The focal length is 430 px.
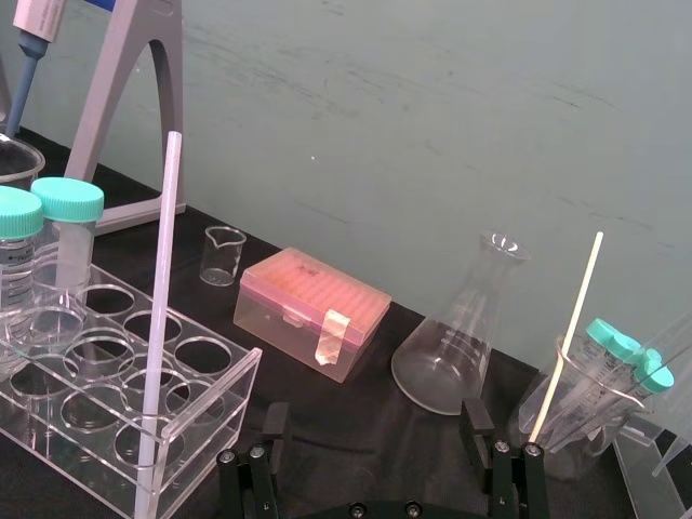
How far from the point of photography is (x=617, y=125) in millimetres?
603

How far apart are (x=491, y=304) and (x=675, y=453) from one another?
224mm

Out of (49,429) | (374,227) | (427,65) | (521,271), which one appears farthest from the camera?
(374,227)

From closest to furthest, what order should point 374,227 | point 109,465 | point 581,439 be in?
point 109,465 → point 581,439 → point 374,227

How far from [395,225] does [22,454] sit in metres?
0.617

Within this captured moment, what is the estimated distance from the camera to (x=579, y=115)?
61.4cm

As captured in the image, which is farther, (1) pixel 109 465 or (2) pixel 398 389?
(2) pixel 398 389

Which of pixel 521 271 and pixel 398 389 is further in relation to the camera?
pixel 521 271

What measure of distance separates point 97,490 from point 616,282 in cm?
71.8

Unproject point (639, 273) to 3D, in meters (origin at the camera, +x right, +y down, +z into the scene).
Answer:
(0.448, 0.010, 0.653)

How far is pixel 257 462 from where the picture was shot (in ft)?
0.434

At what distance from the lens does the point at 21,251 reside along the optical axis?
8.18 inches

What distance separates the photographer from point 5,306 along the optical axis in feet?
0.710

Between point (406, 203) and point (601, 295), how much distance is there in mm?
351

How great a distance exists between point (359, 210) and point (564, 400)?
51.9 cm

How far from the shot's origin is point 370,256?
796mm

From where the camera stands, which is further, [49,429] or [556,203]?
[556,203]

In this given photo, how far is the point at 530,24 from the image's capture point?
598mm

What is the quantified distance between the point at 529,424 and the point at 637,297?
452 millimetres

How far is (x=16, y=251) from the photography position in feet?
0.675

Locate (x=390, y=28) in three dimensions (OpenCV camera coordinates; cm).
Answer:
(6.3, -37.1, 65.9)

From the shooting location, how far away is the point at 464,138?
26.62 inches

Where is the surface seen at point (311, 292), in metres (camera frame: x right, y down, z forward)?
(-0.033, 0.022, 0.365)
